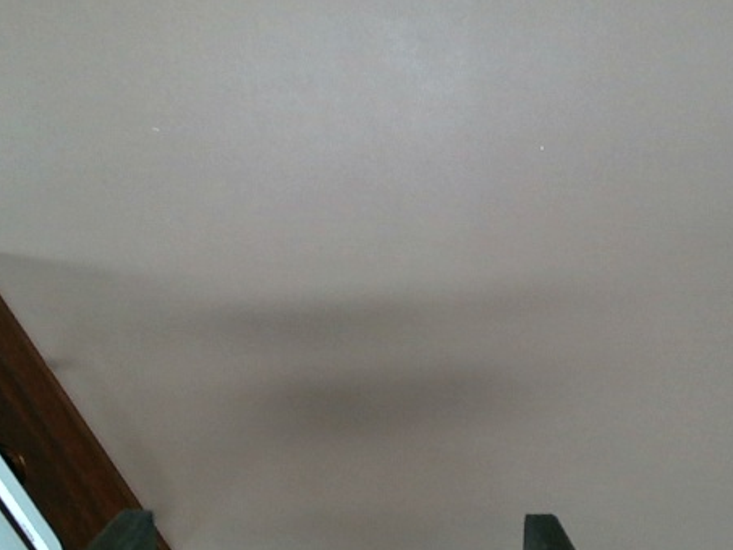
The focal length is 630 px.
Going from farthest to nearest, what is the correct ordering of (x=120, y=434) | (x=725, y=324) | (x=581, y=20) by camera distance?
(x=120, y=434) → (x=725, y=324) → (x=581, y=20)

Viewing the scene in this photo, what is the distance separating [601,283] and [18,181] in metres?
0.524

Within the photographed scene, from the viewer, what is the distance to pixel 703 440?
590 mm

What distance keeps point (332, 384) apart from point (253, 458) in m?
0.111

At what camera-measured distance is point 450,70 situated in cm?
52.5

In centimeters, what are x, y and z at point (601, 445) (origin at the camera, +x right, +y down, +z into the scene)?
(22.6, 16.5, 59.4)

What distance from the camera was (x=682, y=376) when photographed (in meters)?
0.577

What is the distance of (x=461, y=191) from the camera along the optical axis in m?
0.547

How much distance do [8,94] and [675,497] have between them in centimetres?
71.6

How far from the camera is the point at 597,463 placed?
0.598m

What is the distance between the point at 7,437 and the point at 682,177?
60.0cm

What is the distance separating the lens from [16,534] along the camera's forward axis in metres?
0.452

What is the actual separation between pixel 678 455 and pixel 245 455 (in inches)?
16.56

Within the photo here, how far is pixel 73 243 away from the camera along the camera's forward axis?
566mm

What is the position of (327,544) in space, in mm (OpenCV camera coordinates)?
(-39, 272, 626)

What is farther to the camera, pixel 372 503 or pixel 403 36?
pixel 372 503

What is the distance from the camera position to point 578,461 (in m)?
0.598

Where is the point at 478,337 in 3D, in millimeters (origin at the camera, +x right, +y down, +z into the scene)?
(103, 57, 575)

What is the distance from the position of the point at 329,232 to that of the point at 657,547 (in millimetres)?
456

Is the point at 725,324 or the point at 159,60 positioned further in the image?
the point at 725,324

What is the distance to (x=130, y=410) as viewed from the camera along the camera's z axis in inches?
23.65

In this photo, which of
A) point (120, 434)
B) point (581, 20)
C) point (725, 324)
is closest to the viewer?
point (581, 20)

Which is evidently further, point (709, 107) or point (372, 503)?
point (372, 503)
